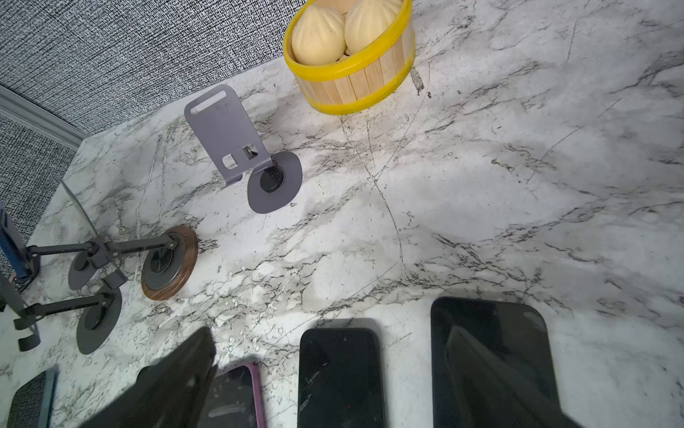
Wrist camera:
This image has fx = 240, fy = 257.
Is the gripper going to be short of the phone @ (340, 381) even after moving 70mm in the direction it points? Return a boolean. False
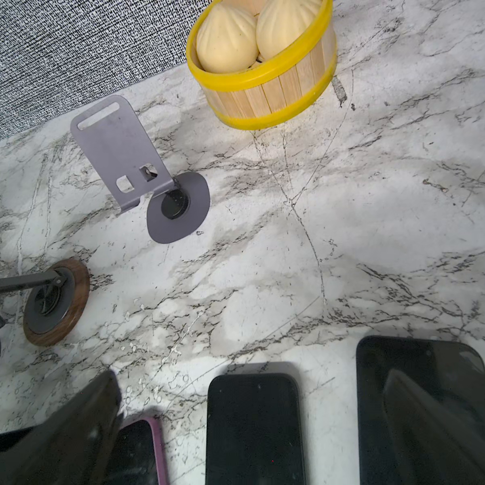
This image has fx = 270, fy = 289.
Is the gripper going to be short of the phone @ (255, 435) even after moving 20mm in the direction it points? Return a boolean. True
